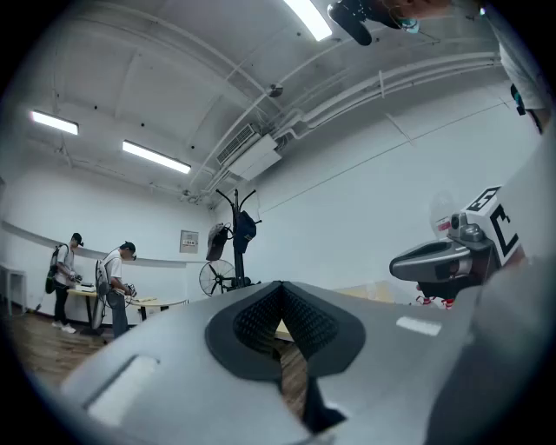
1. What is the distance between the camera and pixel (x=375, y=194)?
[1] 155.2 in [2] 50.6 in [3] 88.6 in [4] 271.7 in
2
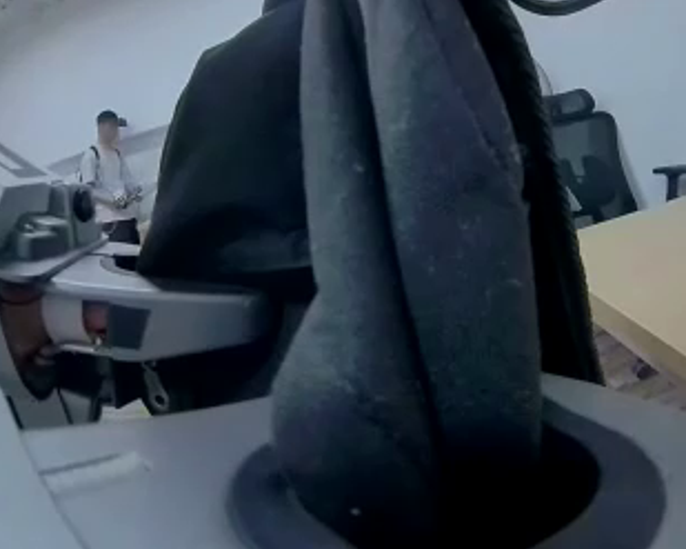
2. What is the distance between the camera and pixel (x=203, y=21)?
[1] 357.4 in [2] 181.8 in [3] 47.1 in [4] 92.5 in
4
